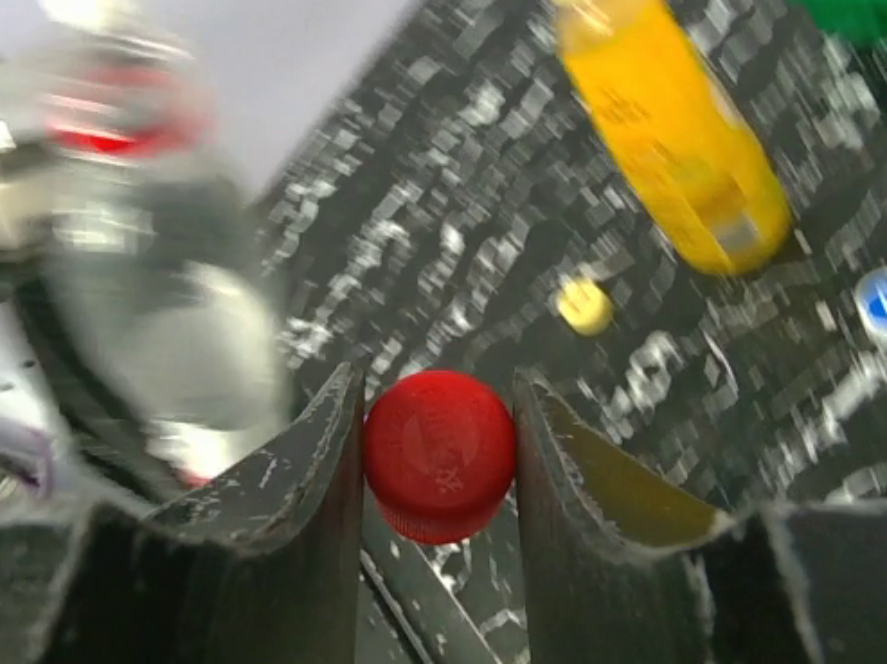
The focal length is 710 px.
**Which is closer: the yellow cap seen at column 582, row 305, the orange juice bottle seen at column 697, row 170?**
orange juice bottle

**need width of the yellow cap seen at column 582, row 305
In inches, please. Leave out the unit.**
1.2

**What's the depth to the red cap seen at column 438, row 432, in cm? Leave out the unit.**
13.1

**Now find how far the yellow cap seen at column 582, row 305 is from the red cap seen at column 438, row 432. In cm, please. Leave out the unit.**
33.4

